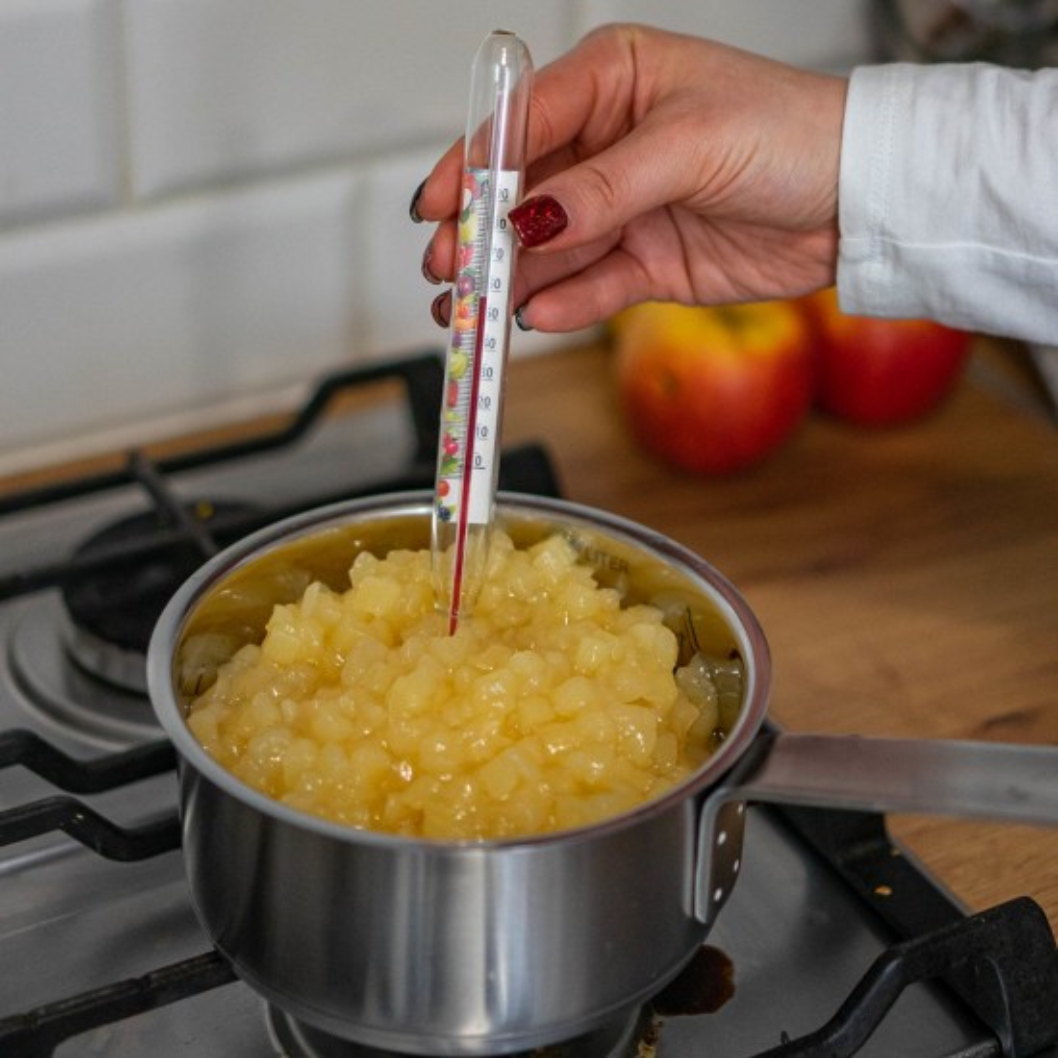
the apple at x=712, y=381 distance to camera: 952 mm
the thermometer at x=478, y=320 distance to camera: 720 mm
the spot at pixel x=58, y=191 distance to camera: 921 mm
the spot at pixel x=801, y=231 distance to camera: 860 mm
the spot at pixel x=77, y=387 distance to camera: 961 mm
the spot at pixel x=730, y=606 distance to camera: 698 mm
